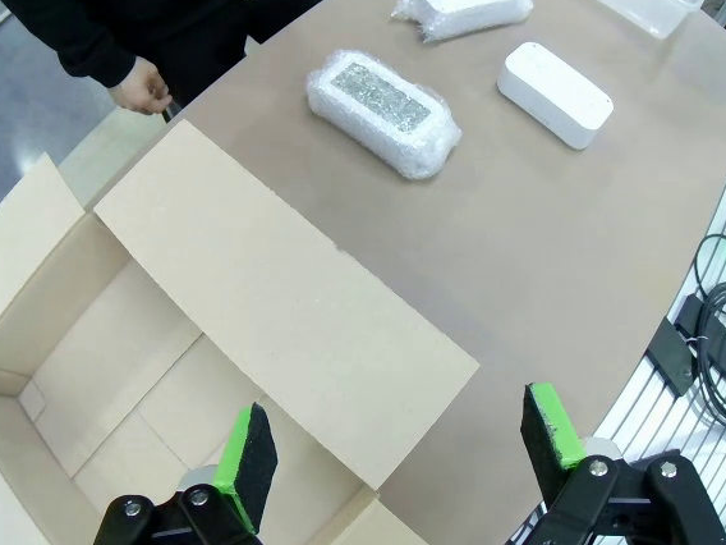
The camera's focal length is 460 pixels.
[request] point [387, 0] vs the cardboard box seen at [156, 346], which is further away
[reply] Point [387, 0].
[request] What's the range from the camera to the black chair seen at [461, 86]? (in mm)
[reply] Not visible.
[request] Does this frame include the unwrapped clock? Reply YES or NO.
[reply] YES.
[request] Please compare point [350, 505] and point [453, 134] and say which is nearer to the camera.
[reply] Point [350, 505].
